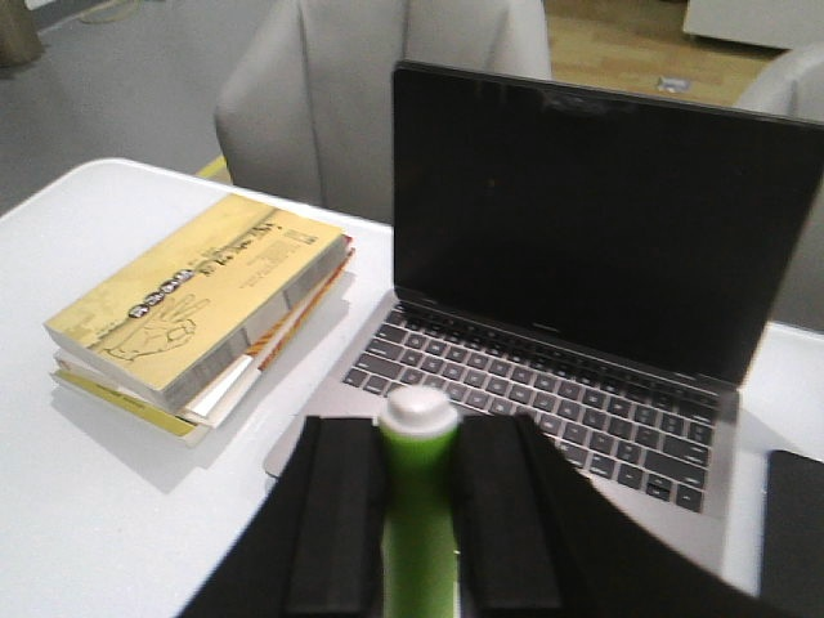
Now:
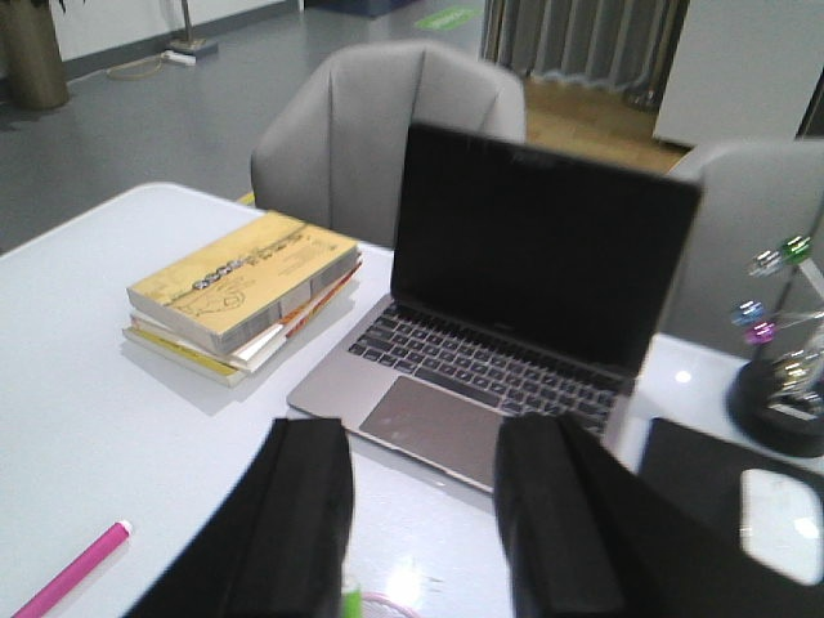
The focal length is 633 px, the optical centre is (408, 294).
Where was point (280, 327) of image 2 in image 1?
[248, 360]
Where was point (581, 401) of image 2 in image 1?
[666, 436]
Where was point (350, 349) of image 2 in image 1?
[346, 378]
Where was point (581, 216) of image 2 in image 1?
[654, 180]
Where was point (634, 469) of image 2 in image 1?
[748, 536]
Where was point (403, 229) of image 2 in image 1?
[403, 208]
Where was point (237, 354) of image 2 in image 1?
[191, 408]
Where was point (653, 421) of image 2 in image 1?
[770, 458]
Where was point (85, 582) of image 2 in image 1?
out of view
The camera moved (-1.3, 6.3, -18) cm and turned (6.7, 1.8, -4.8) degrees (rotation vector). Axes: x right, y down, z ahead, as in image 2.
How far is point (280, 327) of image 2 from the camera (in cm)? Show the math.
Same point in image 1: (248, 360)
Lens distortion: small
With the camera's turn undone = (248, 360) rotated by (-6.7, -1.8, 4.8) degrees = (215, 422)
Disparity in y = 422 − 327 = 95 px
Pixels from centre = 422 − 294 = 128 px
Depth = (focal length × move down − pixels from centre × move ahead) ÷ disparity = (633 × 6.3 − 128 × (-18)) ÷ 95 = (3987.9 − (-2304)) ÷ 95 = 6291.9 ÷ 95 = 66.2 cm
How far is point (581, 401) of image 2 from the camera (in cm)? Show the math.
Same point in image 1: (666, 436)
Lens distortion: small
With the camera's turn undone = (666, 436) rotated by (-6.7, -1.8, 4.8) degrees = (636, 535)
Disparity in y = 535 − 401 = 134 px
Pixels from centre = 535 − 294 = 241 px
Depth = (focal length × move down − pixels from centre × move ahead) ÷ disparity = (633 × 6.3 − 241 × (-18)) ÷ 134 = (3987.9 − (-4338)) ÷ 134 = 8325.9 ÷ 134 = 62.1 cm
